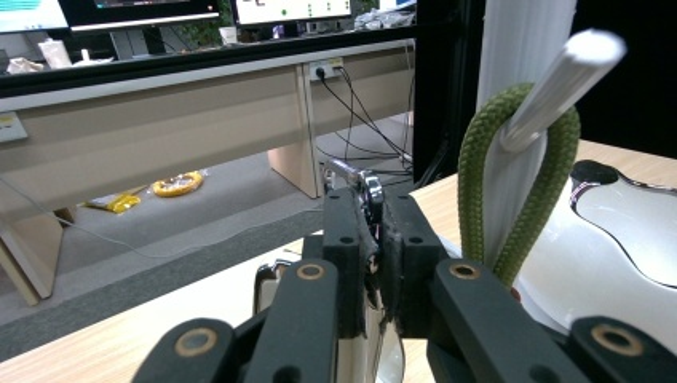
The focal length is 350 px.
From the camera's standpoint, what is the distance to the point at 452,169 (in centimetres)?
152.0

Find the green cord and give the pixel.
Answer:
[473,173]

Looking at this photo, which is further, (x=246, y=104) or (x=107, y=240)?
(x=107, y=240)

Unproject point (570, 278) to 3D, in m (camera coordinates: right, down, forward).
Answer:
(0.135, 0.050, 0.197)

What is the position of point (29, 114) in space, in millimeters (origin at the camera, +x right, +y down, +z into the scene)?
(-971, -243, 1084)

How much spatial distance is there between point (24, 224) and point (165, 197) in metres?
0.71

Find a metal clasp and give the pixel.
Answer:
(363, 182)

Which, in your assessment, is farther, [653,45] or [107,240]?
[107,240]

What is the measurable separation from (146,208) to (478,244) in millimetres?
2076

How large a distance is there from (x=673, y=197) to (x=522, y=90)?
25.4cm

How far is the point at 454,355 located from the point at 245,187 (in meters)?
2.02

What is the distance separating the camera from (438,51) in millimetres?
1305

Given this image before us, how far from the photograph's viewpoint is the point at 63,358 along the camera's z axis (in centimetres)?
27.1

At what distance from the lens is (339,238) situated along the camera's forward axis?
0.267 feet

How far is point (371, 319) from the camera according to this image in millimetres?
89

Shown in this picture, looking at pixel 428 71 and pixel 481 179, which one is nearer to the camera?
pixel 481 179

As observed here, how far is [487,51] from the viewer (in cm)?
9.2

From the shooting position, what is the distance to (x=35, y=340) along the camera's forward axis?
111.2 cm

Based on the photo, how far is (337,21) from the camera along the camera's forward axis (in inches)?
75.61
